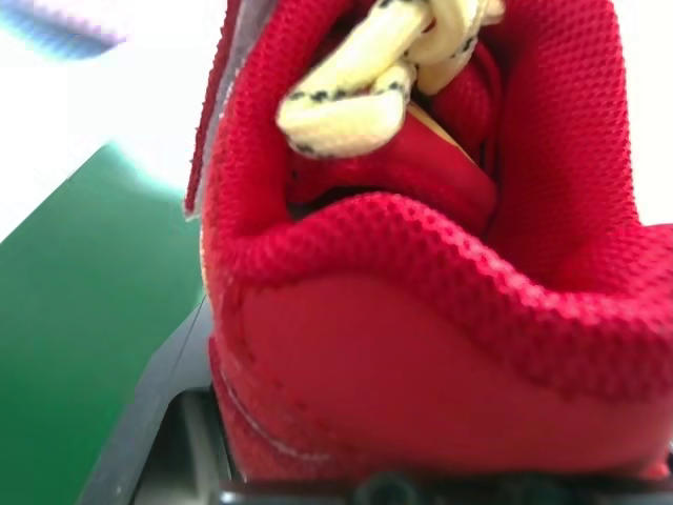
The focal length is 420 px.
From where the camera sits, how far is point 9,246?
14.2 cm

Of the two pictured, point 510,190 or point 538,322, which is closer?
point 538,322

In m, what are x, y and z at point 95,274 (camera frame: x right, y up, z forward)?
(-0.085, -0.007, 0.144)

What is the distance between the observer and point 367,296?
0.049 meters

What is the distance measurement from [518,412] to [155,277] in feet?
0.455

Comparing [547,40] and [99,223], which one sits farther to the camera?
[99,223]

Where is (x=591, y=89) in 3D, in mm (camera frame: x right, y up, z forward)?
(35, 23, 57)

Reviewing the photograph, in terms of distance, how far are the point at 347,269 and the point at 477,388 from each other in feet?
0.065

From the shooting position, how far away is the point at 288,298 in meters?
0.052

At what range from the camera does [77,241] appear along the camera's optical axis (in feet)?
0.500

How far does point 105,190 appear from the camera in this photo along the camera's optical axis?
0.577 ft

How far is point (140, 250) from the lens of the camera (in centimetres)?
15.9

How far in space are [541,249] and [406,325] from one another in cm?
2.7

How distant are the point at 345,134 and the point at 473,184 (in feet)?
0.071

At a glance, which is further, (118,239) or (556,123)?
(118,239)

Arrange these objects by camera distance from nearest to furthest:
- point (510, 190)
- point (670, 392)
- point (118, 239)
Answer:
1. point (670, 392)
2. point (510, 190)
3. point (118, 239)

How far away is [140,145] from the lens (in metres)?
0.206

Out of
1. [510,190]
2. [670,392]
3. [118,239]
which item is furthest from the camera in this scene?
[118,239]

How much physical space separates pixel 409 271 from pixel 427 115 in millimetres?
28

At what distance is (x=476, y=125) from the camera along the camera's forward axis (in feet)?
0.205

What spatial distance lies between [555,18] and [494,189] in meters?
0.024

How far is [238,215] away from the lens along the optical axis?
56 mm

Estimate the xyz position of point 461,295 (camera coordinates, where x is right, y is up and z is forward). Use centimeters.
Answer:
(1.4, -0.5, 4.5)
